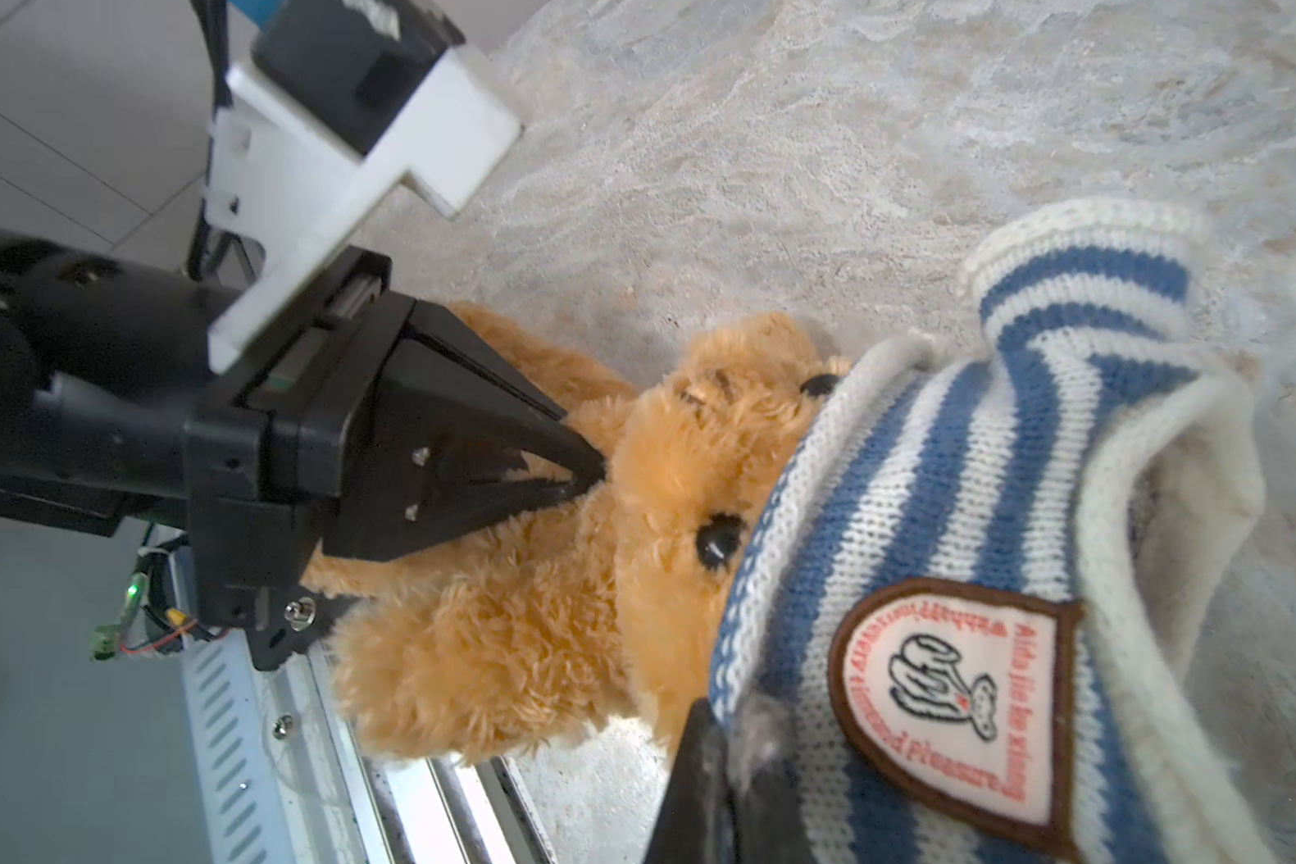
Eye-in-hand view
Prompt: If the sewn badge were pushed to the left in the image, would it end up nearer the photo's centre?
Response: yes

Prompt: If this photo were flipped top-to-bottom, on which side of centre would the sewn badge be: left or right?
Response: right

